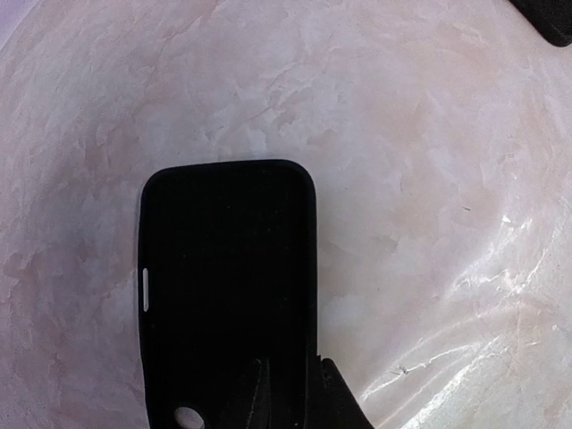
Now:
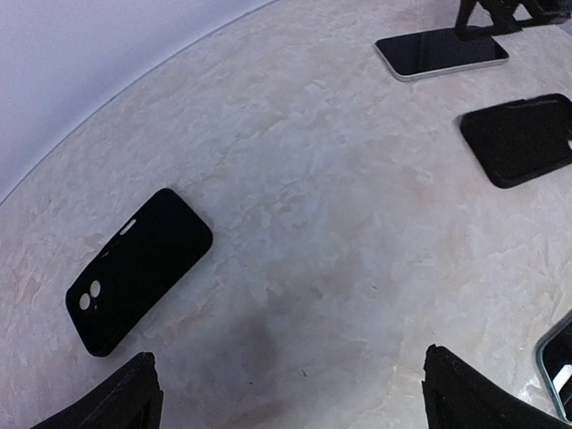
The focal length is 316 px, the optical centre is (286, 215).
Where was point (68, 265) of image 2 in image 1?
[0, 313]
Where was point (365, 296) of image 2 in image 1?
[458, 226]
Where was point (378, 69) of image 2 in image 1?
out of view
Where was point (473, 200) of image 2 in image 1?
[536, 63]
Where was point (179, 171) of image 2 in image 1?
[92, 116]
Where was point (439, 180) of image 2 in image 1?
[490, 39]
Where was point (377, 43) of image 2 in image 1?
out of view
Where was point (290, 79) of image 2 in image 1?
out of view
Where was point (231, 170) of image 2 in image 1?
[173, 84]
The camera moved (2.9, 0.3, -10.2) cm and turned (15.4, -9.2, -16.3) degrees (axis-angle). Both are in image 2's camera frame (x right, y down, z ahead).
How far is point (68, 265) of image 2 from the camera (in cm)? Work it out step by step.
Match in image 1: (0, 313)
Lens distortion: too large to triangulate
Depth by eye ≈ 26.5 cm
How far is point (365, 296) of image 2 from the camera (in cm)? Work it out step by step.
Match in image 1: (458, 226)
Lens distortion: too large to triangulate
Depth by eye ≈ 20.2 cm
